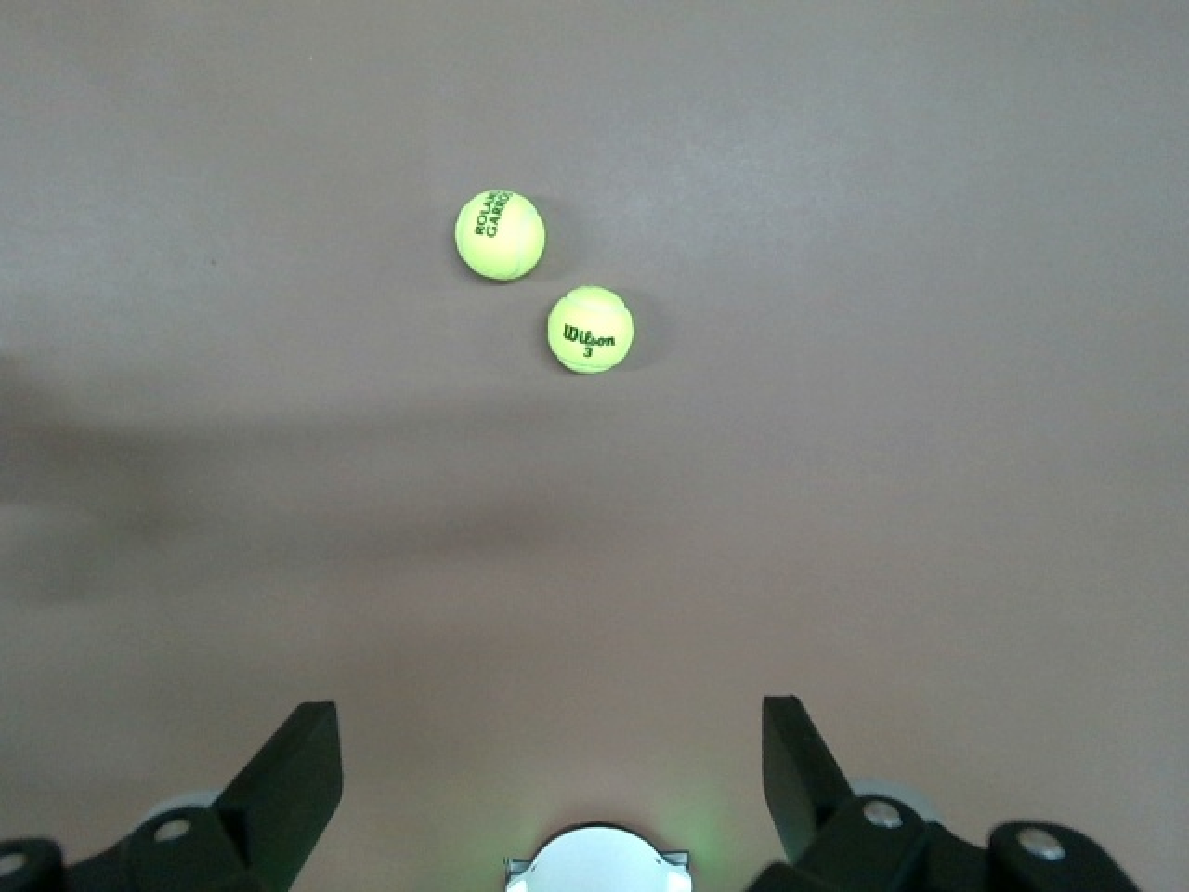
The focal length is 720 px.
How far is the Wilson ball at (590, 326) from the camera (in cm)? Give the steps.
True size ≈ 6.7 cm
Edges: (590, 287), (590, 374)
Apparent size = 374 − 287 = 87 px
Distance = focal length × true size ÷ apparent size = 720 × 6.7 ÷ 87 = 55.4 cm
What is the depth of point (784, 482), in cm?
63.6
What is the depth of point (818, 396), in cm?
61.9
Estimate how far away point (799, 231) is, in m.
0.588
